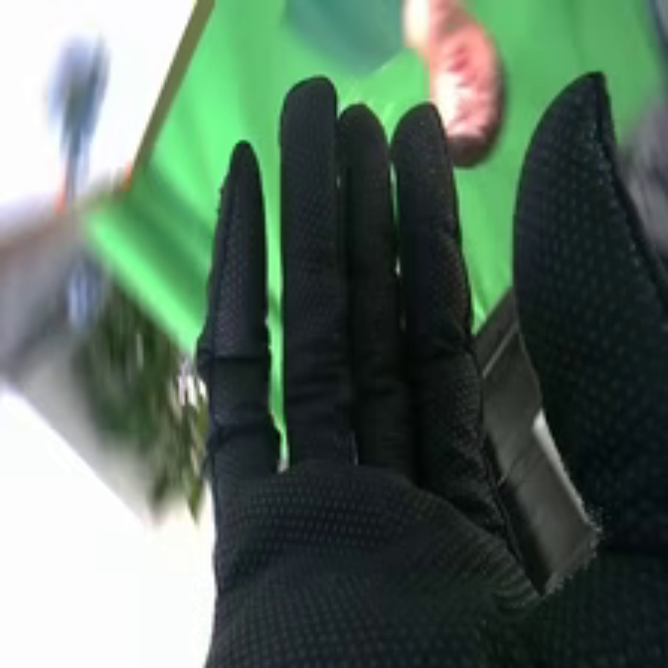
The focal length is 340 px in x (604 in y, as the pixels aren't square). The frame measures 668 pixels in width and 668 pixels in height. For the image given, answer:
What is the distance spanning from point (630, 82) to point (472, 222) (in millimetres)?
601

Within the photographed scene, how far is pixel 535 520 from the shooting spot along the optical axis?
232.5 centimetres

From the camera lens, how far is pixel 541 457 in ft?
7.860

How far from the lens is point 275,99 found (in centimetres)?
106.4

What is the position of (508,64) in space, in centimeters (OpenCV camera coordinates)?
(63.7, -56.1, 124.4)

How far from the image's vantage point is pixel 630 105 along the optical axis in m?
1.259

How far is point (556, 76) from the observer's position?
1238mm

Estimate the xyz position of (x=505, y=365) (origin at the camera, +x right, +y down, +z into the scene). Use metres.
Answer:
(1.489, 0.167, 2.971)

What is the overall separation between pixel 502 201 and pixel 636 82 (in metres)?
0.492

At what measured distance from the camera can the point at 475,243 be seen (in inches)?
57.87

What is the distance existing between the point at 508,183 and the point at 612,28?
425mm

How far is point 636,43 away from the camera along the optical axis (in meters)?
1.201

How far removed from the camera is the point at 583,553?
2.014m

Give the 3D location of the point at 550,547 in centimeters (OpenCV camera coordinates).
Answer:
(139.9, 79.7, 219.5)

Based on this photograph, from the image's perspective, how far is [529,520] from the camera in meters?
2.365
